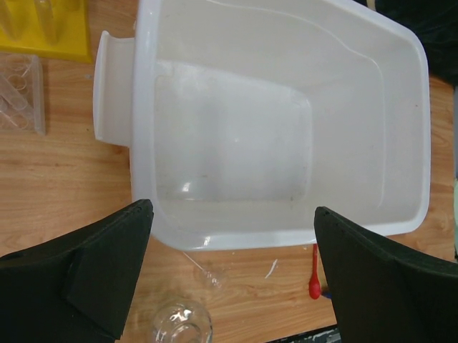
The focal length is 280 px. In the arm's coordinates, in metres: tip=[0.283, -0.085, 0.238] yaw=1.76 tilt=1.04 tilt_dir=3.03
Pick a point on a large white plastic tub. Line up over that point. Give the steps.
Large white plastic tub: at (273, 110)
Spot straight below the gripper: (151, 202)
Offset right in the image ≈ 0.179 m
Offset up in the image ≈ 0.149 m
Image right, in the arm's axes = (cos(yaw), sin(yaw)) = (cos(1.76), sin(1.76)) = (-0.188, 0.982)
Image up, in the arm's axes = (-sin(yaw), cos(yaw)) = (-0.982, -0.188)
Move = offset right * image right + offset up * image up = 0.179 * (-0.188, 0.982) + 0.149 * (-0.982, -0.188) = (-0.180, 0.148) m
Target = tip + move = (0.283, -0.085) + (-0.180, 0.148) = (0.103, 0.063) m
Distance to move = sqrt((-0.180)^2 + 0.148^2) = 0.233 m
Lined up to begin with (within 0.02 m)? 0.233 >= 0.02, so no
